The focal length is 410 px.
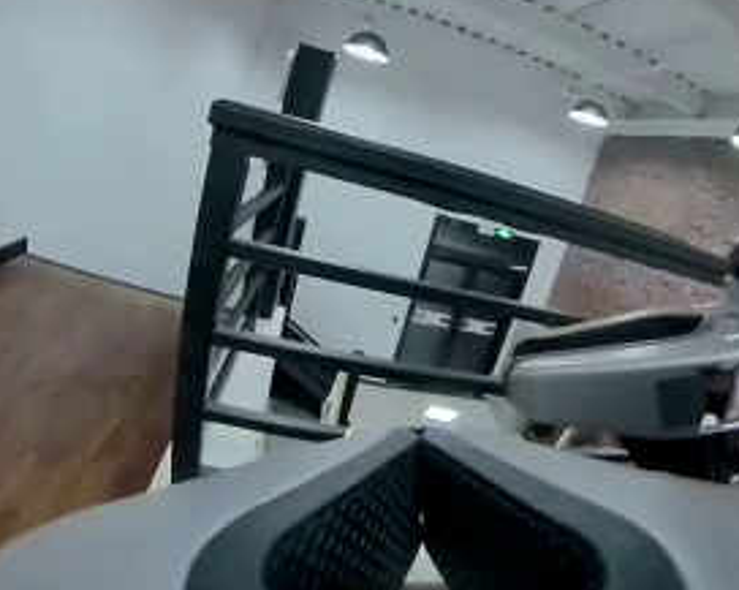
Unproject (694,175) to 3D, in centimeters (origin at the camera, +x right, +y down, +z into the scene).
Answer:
(394.7, -136.2, 397.7)

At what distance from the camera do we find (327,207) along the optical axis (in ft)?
18.858

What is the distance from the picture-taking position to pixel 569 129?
18.030 feet

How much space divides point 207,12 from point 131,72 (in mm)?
1210

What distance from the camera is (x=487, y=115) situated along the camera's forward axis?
17.580ft

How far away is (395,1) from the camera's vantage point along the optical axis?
4550 mm

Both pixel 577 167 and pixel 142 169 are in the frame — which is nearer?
pixel 142 169

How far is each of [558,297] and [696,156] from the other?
3.151m

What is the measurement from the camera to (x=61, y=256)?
2.175 meters

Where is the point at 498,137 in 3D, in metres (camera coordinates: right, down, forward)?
(1.871, -2.281, 5.488)

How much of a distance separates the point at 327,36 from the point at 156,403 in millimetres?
5176

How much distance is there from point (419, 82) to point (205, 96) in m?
2.940

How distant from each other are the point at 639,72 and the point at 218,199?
5.002m

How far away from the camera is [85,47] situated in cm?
170.9

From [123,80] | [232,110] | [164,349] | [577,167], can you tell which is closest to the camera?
[232,110]

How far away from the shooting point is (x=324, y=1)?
4660 millimetres

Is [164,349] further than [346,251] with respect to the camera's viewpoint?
No

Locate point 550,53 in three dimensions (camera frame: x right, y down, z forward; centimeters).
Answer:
(243.9, -326.2, 465.1)

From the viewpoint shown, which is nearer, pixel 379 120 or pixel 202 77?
pixel 202 77

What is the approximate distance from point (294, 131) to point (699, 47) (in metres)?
4.551

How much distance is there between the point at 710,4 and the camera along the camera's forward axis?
1.851 meters

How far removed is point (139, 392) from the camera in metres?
1.344

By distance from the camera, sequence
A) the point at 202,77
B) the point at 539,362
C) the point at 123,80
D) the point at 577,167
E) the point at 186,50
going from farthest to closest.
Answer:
the point at 577,167
the point at 202,77
the point at 186,50
the point at 123,80
the point at 539,362
